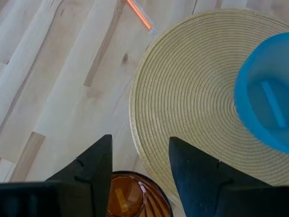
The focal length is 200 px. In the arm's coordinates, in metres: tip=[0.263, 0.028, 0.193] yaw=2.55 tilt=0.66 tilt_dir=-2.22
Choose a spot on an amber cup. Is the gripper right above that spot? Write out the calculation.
Amber cup: at (127, 194)
Going straight down, the gripper lands at: (127, 161)
Gap right in the picture ≈ -0.001 m
Gap up in the picture ≈ -0.045 m
Picture right, in the arm's axes = (cos(yaw), sin(yaw)) = (cos(2.55), sin(2.55)) = (-0.830, 0.558)
Picture up, in the arm's axes = (-sin(yaw), cos(yaw)) = (-0.558, -0.830)
Move = gap right * picture right + gap up * picture up = -0.001 * (-0.830, 0.558) + (-0.045) * (-0.558, -0.830) = (0.026, 0.037) m
Goal = tip + move = (0.263, 0.028) + (0.026, 0.037) = (0.289, 0.065) m
Distance to move = sqrt(0.026^2 + 0.037^2) = 0.045 m
Lined up (within 0.02 m)? 0.045 >= 0.02, so no
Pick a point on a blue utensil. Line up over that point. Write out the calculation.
Blue utensil: at (272, 104)
Going straight down, the gripper lands at: (127, 161)
Gap right in the picture ≈ 0.235 m
Gap up in the picture ≈ 0.087 m
Picture right, in the arm's axes = (cos(yaw), sin(yaw)) = (cos(2.55), sin(2.55)) = (-0.830, 0.558)
Picture up, in the arm's axes = (-sin(yaw), cos(yaw)) = (-0.558, -0.830)
Move = gap right * picture right + gap up * picture up = 0.235 * (-0.830, 0.558) + 0.087 * (-0.558, -0.830) = (-0.244, 0.059) m
Goal = tip + move = (0.263, 0.028) + (-0.244, 0.059) = (0.019, 0.087) m
Distance to move = sqrt((-0.244)^2 + 0.059^2) = 0.251 m
Lined up to begin with (within 0.02 m)? 0.251 >= 0.02, so no
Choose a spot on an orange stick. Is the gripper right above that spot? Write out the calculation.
Orange stick: at (140, 14)
Going straight down, the gripper lands at: (127, 161)
Gap right in the picture ≈ 0.023 m
Gap up in the picture ≈ 0.251 m
Picture right, in the arm's axes = (cos(yaw), sin(yaw)) = (cos(2.55), sin(2.55)) = (-0.830, 0.558)
Picture up, in the arm's axes = (-sin(yaw), cos(yaw)) = (-0.558, -0.830)
Move = gap right * picture right + gap up * picture up = 0.023 * (-0.830, 0.558) + 0.251 * (-0.558, -0.830) = (-0.159, -0.195) m
Goal = tip + move = (0.263, 0.028) + (-0.159, -0.195) = (0.104, -0.167) m
Distance to move = sqrt((-0.159)^2 + (-0.195)^2) = 0.252 m
Lined up (within 0.02 m)? 0.252 >= 0.02, so no
